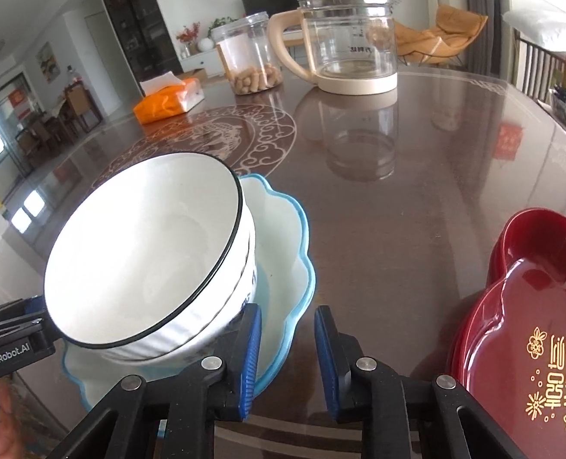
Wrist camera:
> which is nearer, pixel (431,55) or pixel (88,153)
Pixel (88,153)
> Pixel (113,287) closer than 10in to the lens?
Yes
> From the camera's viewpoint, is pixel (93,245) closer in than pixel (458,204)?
Yes
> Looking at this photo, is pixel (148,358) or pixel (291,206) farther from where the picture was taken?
Pixel (291,206)
